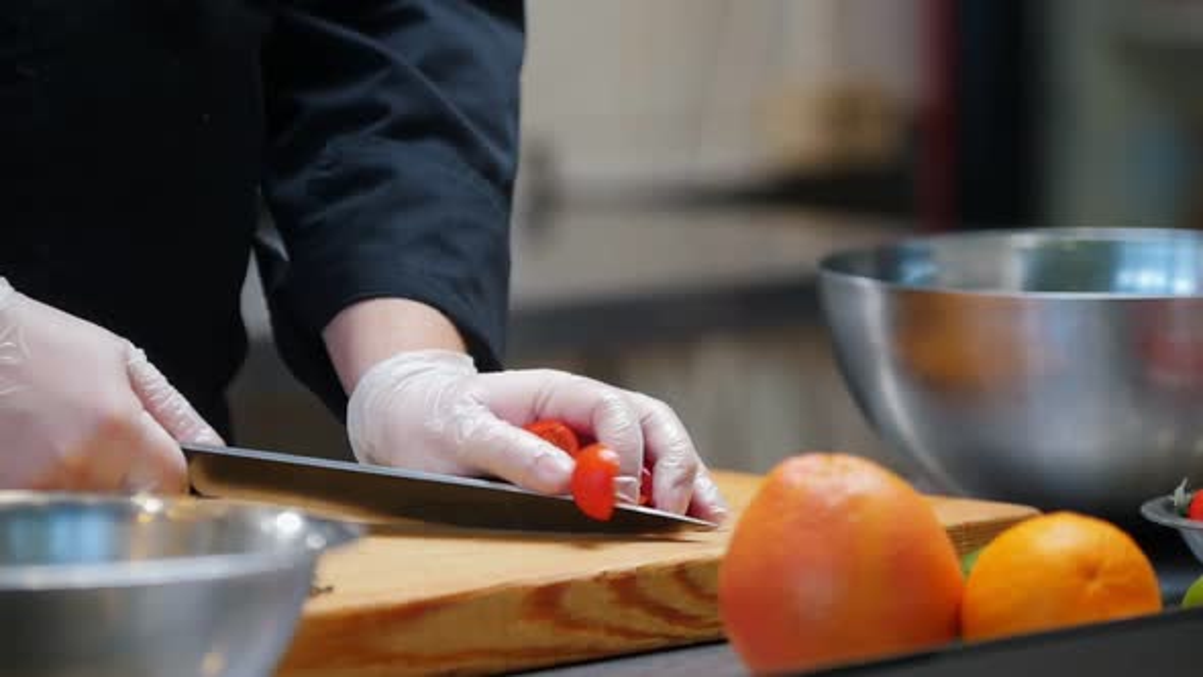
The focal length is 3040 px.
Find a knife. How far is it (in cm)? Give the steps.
Location: (402, 494)
Edges: (190, 470), (712, 527)
Size in pixels = √((712 − 190)² + (527 − 470)²) = 525 px
Actual size ≈ 21.0 cm
Depth = focal length × actual size ÷ size in pixels = 3040 × 21.0 ÷ 525 = 121.6 cm
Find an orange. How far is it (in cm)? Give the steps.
Location: (1057, 578)
Edges: (965, 592), (1148, 563)
Size in pixels = √((1148 − 965)² + (592 − 563)²) = 185 px
Actual size ≈ 6.0 cm
Depth = focal length × actual size ÷ size in pixels = 3040 × 6.0 ÷ 185 = 98.6 cm
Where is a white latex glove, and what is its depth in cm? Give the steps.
Location: (498, 412)
Edges: (351, 396), (702, 465)
Size in pixels = √((702 − 351)² + (465 − 396)²) = 358 px
Actual size ≈ 14.8 cm
Depth = focal length × actual size ÷ size in pixels = 3040 × 14.8 ÷ 358 = 125.7 cm
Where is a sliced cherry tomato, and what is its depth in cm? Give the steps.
Location: (596, 482)
Edges: (594, 518), (596, 445)
Size in pixels = √((596 − 594)² + (518 − 445)²) = 73 px
Actual size ≈ 2.8 cm
Depth = focal length × actual size ÷ size in pixels = 3040 × 2.8 ÷ 73 = 116.6 cm
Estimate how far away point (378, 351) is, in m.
1.348
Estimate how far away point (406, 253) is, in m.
1.372
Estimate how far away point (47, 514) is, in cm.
93.5
